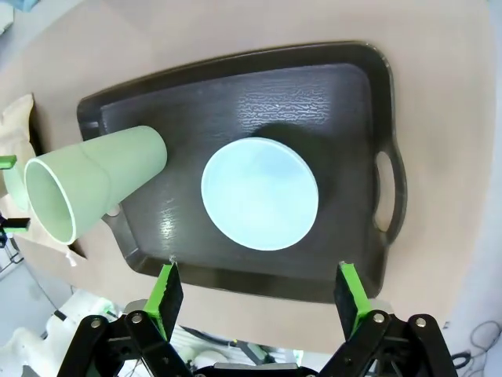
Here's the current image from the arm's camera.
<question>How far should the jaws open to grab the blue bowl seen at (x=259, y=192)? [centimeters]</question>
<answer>That'd be about 11.2 centimeters.</answer>
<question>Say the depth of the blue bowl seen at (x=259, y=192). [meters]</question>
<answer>It's roughly 0.257 meters from the lens.</answer>
